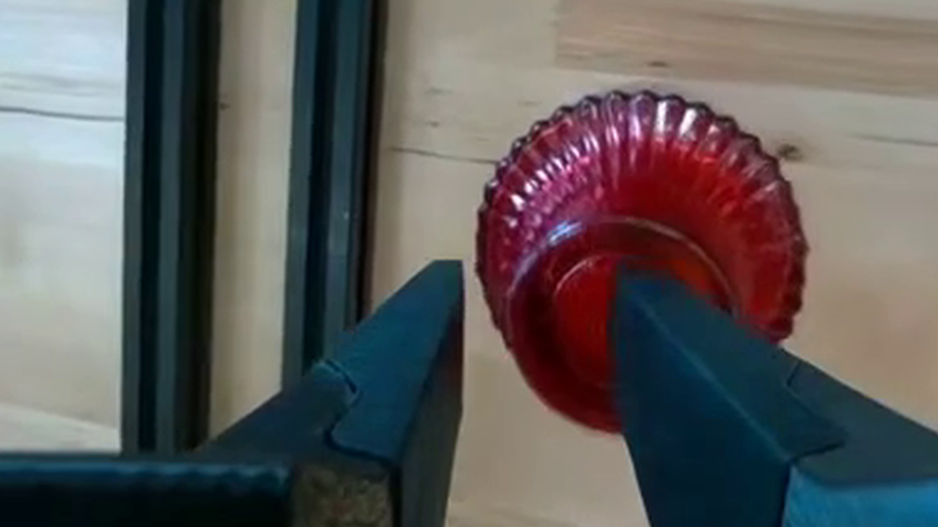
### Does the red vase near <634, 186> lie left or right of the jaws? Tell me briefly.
Easy: right.

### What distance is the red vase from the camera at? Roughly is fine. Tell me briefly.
12 cm from the camera.

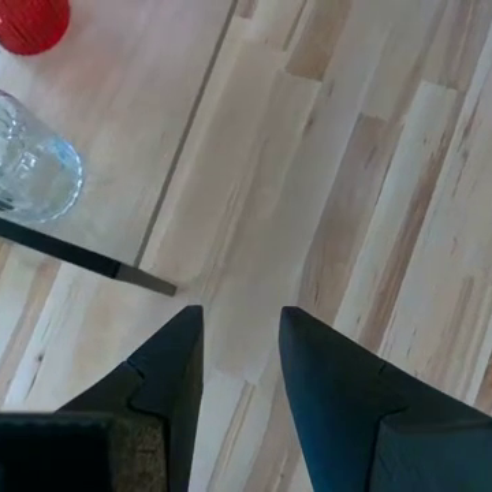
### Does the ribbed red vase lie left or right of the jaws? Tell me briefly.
Easy: left.

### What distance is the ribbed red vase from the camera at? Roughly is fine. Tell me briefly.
29 cm from the camera.

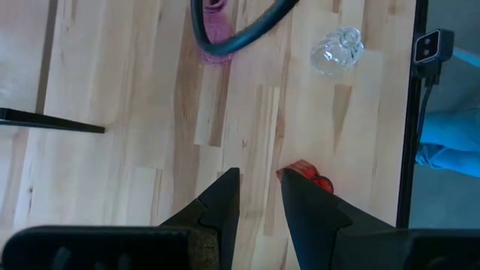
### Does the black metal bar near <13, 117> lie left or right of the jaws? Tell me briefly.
Easy: left.

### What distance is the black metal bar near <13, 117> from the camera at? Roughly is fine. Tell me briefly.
22 cm from the camera.

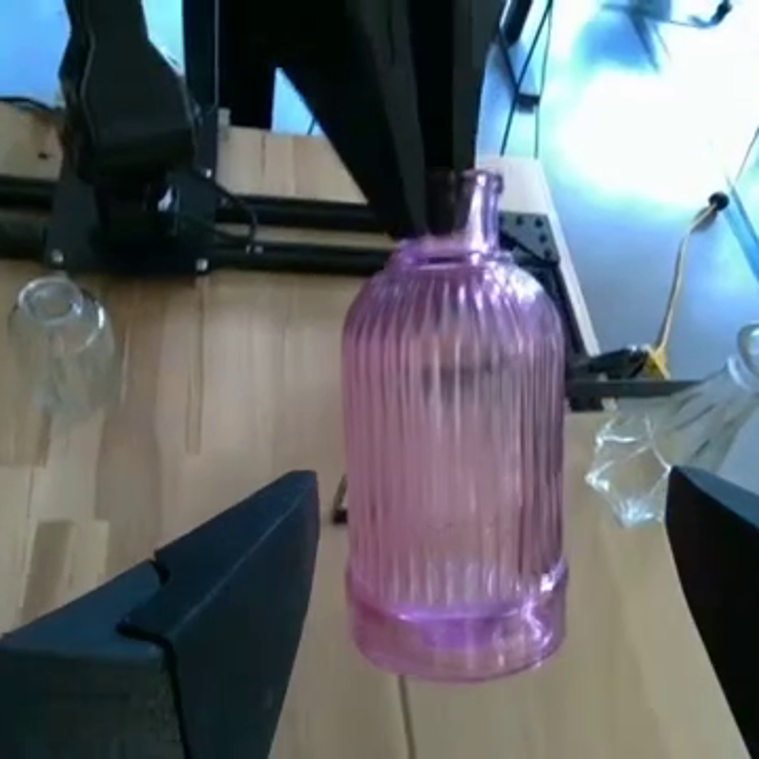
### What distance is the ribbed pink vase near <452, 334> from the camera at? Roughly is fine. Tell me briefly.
16 cm from the camera.

